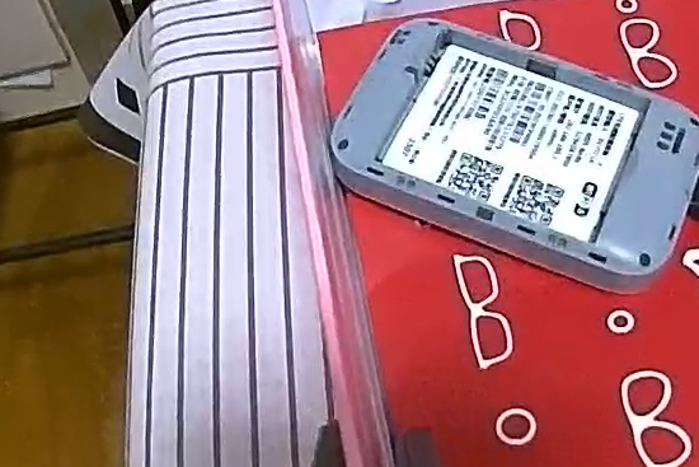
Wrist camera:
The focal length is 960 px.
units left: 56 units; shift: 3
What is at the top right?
It is a grey, rounded electronic device with its inside and a printed white label exposed.

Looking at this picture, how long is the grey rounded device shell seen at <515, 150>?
99 mm

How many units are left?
There are 56 units left.

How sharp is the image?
Somewhat soft and blurry

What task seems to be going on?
It looks like a small electronic device is being handled, perhaps assembled or taken apart, though the exact step isn't clear.

